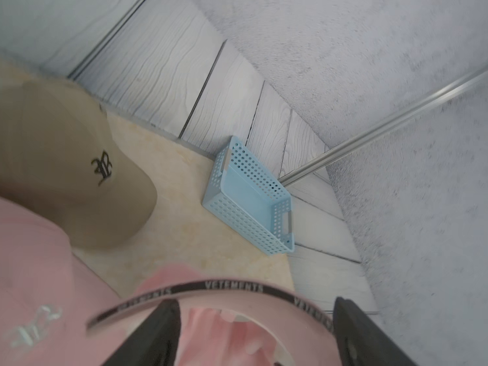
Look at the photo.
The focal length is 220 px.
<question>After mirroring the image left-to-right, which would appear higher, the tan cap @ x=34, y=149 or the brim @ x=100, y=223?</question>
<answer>the tan cap</answer>
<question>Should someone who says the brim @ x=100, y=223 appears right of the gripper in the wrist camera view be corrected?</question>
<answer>yes</answer>
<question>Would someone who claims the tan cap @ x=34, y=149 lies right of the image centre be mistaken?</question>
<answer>yes</answer>
